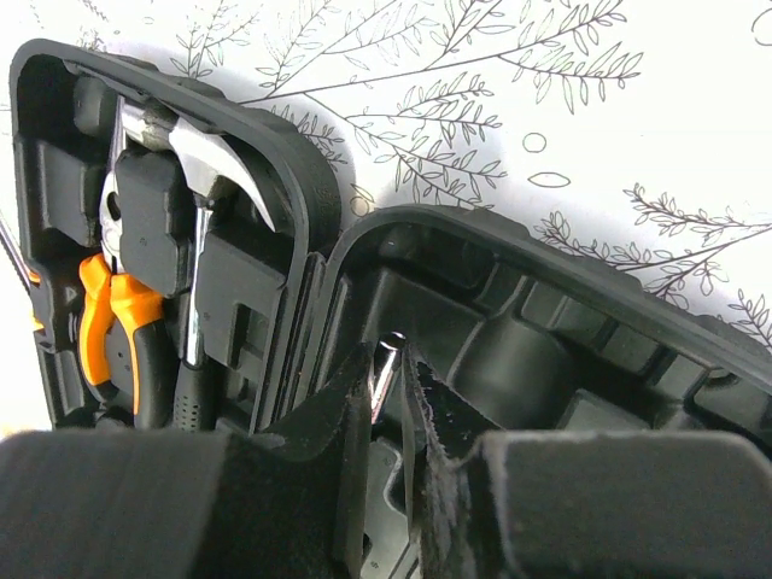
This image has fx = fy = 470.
1. Align with the thin metal shaft seen at [194, 346]: left or right? Tell me briefly.
My answer: left.
2. Is the gripper pointing at the hammer tightly enough, meaning within 40 mm?
No
3. How distant is the tool case seen at [545, 337] from the gripper fingertips? I need it in mm. Tell me briefly.
Roughly 49 mm.
4. How far forward must the end effector still travel before its fingertips come level with the thin metal shaft seen at [194, 346]? I need it in mm. Tell me briefly.
Around 26 mm to go.
5. Would the gripper still be short of the hammer after advancing 20 mm in the direction it points?
Yes
